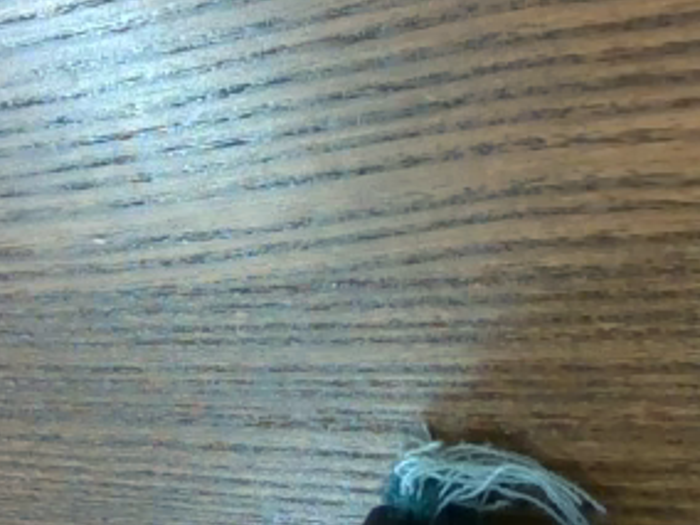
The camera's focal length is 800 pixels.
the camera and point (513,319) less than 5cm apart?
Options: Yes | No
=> No
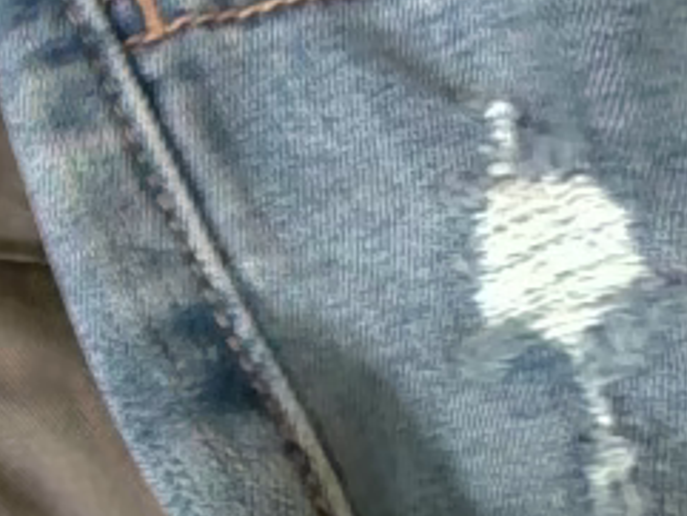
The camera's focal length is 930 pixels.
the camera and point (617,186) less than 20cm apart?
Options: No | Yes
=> Yes
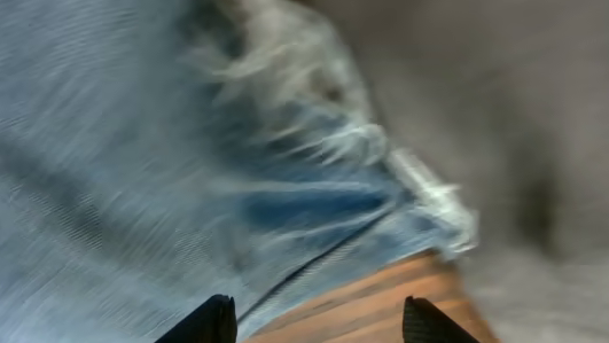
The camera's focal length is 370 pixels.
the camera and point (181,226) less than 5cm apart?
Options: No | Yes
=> No
